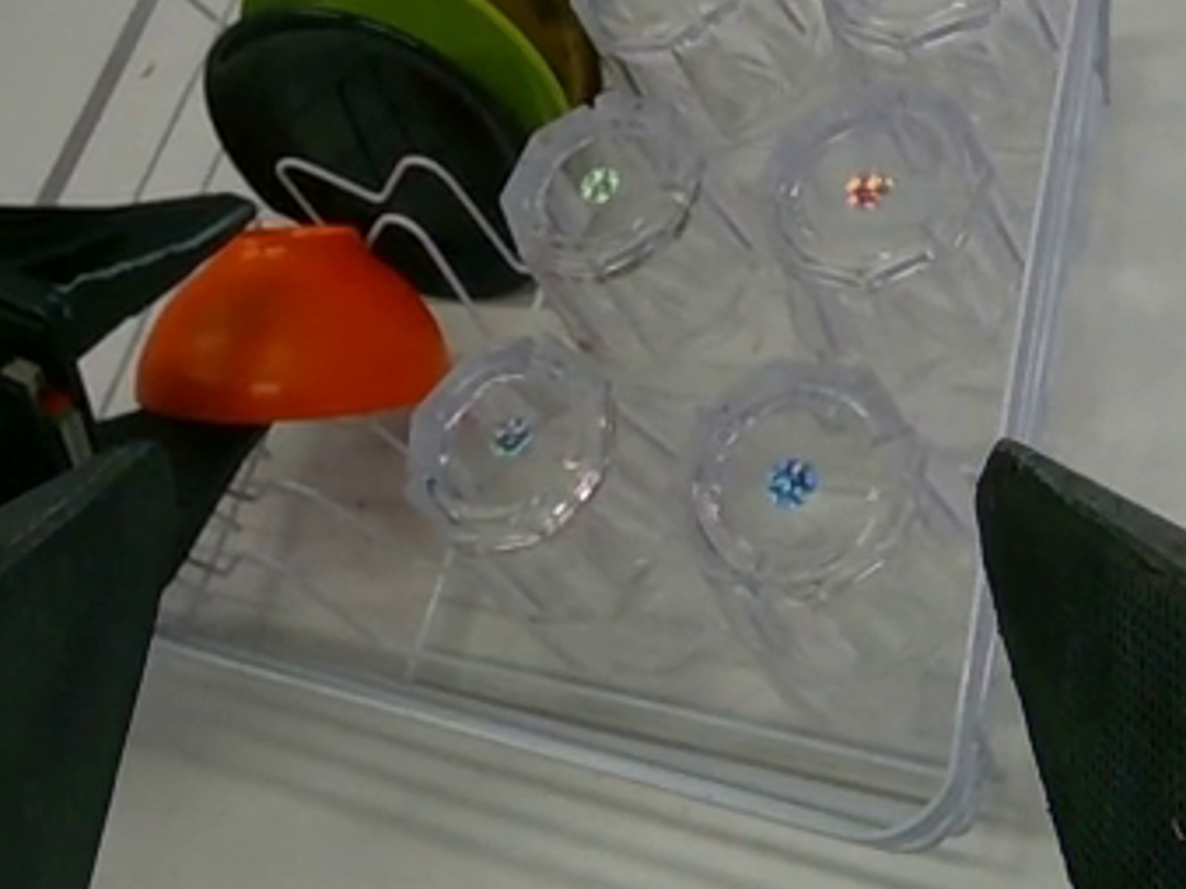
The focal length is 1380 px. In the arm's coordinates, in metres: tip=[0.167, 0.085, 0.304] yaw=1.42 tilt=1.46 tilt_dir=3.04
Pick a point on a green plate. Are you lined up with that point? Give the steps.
Green plate: pixel (428, 19)
Going straight down, the gripper lands at: (1085, 850)
Offset right in the image ≈ -0.144 m
Offset up in the image ≈ 0.258 m
Image right, in the arm's axes = (cos(yaw), sin(yaw)) = (cos(1.42), sin(1.42)) = (0.150, 0.989)
Image up, in the arm's axes = (-sin(yaw), cos(yaw)) = (-0.989, 0.150)
Move = offset right × image right + offset up × image up = -0.144 × (0.150, 0.989) + 0.258 × (-0.989, 0.150) = (-0.277, -0.104) m
Goal = tip + move = (0.167, 0.085) + (-0.277, -0.104) = (-0.110, -0.019) m
Distance to move = √((-0.277)² + (-0.104)²) = 0.296 m
Lined up (within 0.02 m)? 0.296 ≥ 0.02, so no
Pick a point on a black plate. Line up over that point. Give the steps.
Black plate: pixel (348, 138)
Going straight down, the gripper lands at: (1085, 850)
Offset right in the image ≈ -0.199 m
Offset up in the image ≈ 0.248 m
Image right, in the arm's axes = (cos(yaw), sin(yaw)) = (cos(1.42), sin(1.42)) = (0.150, 0.989)
Image up, in the arm's axes = (-sin(yaw), cos(yaw)) = (-0.989, 0.150)
Move = offset right × image right + offset up × image up = -0.199 × (0.150, 0.989) + 0.248 × (-0.989, 0.150) = (-0.275, -0.160) m
Goal = tip + move = (0.167, 0.085) + (-0.275, -0.160) = (-0.108, -0.075) m
Distance to move = √((-0.275)² + (-0.160)²) = 0.318 m
Already lined up (within 0.02 m)? 0.318 ≥ 0.02, so no
